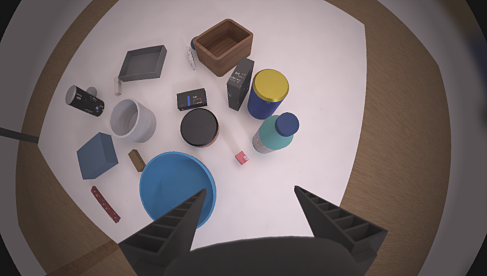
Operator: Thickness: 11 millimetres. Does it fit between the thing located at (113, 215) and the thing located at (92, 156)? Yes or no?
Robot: yes
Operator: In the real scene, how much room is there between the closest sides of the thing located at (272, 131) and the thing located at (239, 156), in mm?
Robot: 29
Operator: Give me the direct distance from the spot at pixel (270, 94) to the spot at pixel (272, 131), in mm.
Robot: 74
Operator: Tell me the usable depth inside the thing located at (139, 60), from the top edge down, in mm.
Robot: 29
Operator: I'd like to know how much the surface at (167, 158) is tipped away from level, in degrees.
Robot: 81
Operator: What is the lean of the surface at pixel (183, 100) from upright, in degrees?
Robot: 90
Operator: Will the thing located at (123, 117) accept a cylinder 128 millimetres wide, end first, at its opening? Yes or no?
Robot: no
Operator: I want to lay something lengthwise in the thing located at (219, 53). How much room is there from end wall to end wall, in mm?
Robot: 106
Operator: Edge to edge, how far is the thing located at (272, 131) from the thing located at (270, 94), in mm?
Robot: 24
